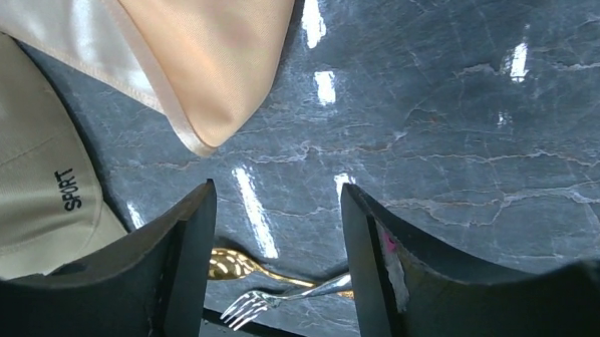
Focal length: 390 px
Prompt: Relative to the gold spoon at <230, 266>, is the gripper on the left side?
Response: No.

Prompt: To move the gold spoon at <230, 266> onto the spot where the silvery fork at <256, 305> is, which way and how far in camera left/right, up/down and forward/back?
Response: Right 0.016 meters, down 0.042 meters, forward 0.033 meters.

